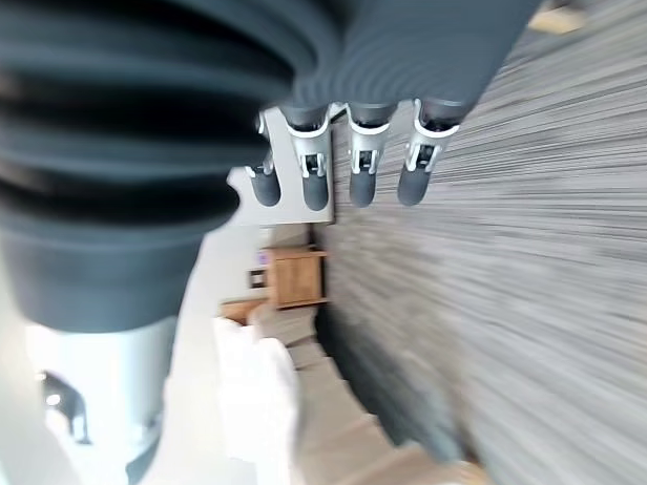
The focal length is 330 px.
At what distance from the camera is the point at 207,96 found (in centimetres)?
5.9

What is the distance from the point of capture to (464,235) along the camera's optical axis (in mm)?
932

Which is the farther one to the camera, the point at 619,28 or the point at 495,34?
the point at 619,28

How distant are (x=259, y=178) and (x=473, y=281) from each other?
0.873m

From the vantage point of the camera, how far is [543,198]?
0.705 m

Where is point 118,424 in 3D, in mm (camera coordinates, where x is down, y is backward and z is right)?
(57, -98, -64)

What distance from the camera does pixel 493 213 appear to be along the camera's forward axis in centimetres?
83.6

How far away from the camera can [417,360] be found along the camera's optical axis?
45.80 inches

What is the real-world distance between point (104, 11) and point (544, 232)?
82.3 cm

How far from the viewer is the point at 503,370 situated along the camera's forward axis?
0.817m

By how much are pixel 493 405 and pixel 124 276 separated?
1.002m

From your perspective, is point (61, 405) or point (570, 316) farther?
point (570, 316)

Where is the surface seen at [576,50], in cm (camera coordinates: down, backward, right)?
(-34.5, -62.6, 45.5)

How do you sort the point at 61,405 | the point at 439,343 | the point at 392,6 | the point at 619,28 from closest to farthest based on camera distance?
the point at 392,6 → the point at 61,405 → the point at 619,28 → the point at 439,343

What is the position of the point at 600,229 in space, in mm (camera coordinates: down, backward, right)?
(-22, -599, 485)

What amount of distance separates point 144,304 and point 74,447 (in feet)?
0.312

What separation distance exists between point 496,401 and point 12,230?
3.317ft

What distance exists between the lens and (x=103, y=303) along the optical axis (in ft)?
0.240

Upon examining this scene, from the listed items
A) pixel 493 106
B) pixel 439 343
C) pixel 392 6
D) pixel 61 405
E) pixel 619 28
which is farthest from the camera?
pixel 439 343

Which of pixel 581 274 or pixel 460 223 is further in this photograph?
pixel 460 223

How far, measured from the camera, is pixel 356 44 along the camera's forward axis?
0.221 ft

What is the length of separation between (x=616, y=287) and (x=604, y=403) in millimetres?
216

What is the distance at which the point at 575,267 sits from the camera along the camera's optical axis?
2.119 ft
